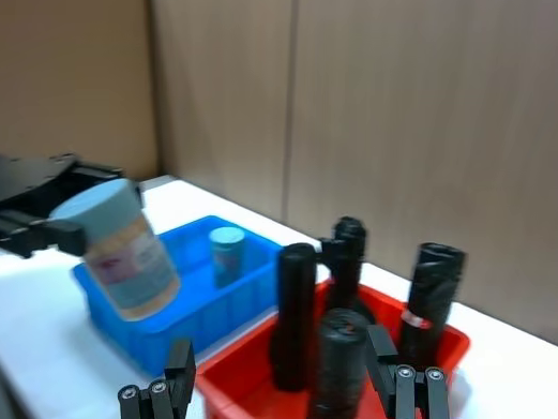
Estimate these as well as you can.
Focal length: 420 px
more distant of point (120, 214) / point (556, 280):
Point (556, 280)
Distance (point (352, 264), point (516, 53)):
30.3 cm
depth to point (247, 125):
79.7 cm
